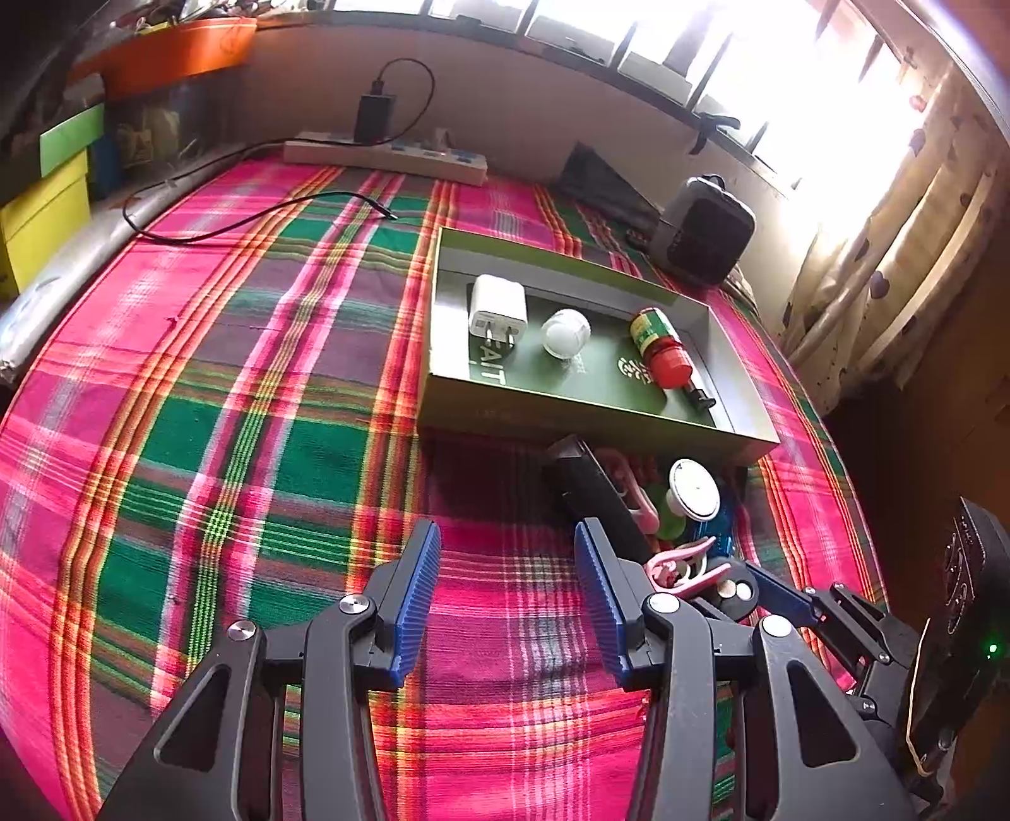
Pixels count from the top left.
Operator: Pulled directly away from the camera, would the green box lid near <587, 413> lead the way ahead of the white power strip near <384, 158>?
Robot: no
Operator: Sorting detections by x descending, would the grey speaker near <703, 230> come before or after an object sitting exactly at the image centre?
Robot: before
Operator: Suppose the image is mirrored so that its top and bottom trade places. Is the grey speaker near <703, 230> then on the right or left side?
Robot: right
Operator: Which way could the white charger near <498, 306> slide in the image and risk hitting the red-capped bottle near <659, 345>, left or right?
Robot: right
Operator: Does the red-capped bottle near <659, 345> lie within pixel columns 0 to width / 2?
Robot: no
